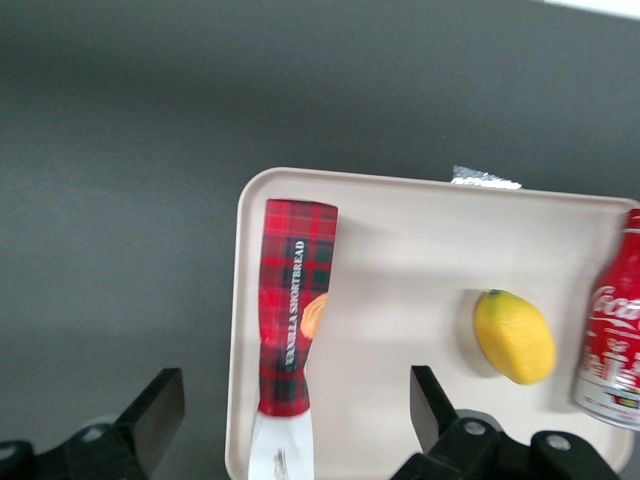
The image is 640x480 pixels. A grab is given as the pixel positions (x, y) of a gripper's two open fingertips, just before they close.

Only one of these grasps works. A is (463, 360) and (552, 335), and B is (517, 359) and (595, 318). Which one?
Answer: A

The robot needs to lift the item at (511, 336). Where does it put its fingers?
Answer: [[464, 351], [547, 312]]

